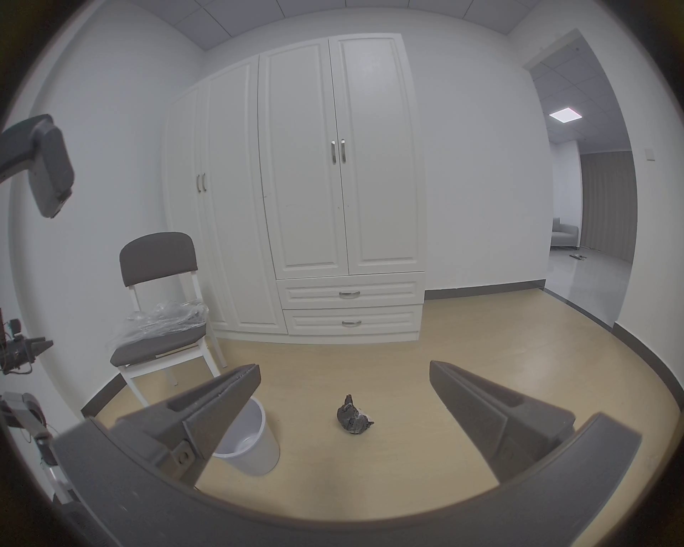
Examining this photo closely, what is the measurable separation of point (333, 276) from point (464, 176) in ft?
4.292

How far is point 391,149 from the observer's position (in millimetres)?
739

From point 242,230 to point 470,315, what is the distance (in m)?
1.639

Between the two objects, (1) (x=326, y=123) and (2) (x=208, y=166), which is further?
(2) (x=208, y=166)

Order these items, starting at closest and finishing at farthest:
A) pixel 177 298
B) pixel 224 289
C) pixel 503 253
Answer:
pixel 224 289 → pixel 177 298 → pixel 503 253

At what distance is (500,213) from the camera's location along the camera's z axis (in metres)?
1.250

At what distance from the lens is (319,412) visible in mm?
663

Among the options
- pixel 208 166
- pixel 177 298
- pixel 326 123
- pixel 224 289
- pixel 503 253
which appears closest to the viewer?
pixel 326 123

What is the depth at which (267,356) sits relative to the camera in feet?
3.349

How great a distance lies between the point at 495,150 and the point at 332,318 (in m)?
1.864

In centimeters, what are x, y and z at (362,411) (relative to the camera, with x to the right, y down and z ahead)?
(8.4, 56.4, 65.4)

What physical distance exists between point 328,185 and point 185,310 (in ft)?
2.582

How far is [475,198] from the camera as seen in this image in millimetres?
1244

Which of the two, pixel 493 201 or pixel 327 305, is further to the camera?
pixel 493 201

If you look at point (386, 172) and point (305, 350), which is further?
point (305, 350)

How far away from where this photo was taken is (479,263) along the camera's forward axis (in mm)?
1402

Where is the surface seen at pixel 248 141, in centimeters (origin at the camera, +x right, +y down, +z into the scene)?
(-48.7, -68.4, 76.3)

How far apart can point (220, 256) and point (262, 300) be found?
364 millimetres

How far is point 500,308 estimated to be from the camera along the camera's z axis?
1232 millimetres

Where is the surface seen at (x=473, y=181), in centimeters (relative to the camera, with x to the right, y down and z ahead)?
(106.2, -74.4, 120.6)

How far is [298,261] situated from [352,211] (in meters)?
0.373

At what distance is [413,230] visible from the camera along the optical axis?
849mm

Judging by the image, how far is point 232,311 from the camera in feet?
3.563
